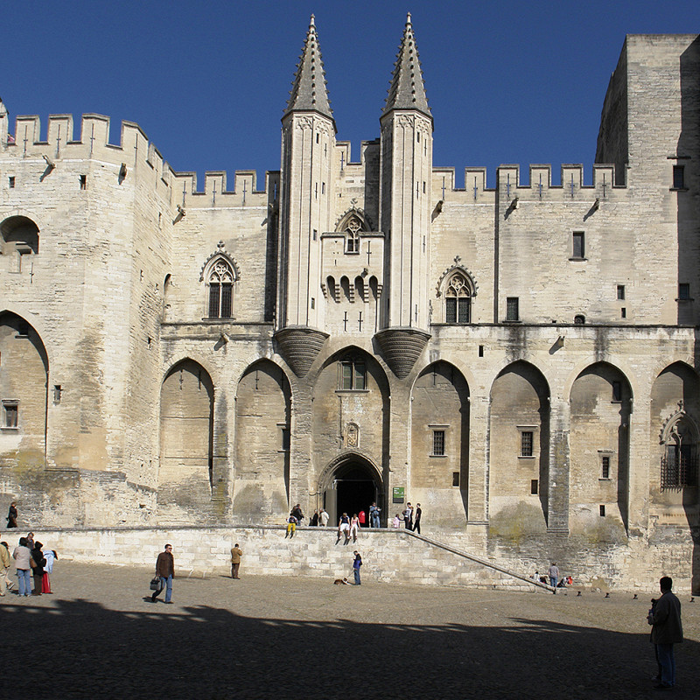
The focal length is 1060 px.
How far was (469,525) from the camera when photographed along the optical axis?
36.0m

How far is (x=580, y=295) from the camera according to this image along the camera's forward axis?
3884 cm

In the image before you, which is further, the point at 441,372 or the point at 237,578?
the point at 441,372

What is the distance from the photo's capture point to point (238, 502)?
36875mm

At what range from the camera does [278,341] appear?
3700cm

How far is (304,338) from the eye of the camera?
3650cm

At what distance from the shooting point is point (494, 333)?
1454 inches

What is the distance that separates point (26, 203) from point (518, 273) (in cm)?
1755

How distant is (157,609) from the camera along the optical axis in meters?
22.3

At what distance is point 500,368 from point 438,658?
19.3 metres

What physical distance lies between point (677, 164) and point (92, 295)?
21.6m

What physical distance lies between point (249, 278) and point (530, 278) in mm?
10443

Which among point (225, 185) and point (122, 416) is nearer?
point (122, 416)

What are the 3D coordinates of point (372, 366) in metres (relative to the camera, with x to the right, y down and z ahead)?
(0.78, 0.57, 37.19)

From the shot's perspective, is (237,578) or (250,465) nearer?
(237,578)

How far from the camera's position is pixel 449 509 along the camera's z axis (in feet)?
120

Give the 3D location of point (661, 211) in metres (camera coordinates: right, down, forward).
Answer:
(11.46, -5.11, 39.00)

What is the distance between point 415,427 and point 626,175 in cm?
1238

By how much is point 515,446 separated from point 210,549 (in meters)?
12.0

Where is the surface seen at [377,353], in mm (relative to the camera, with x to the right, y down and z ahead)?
(958, 137, 36812)

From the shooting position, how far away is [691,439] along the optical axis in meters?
36.7
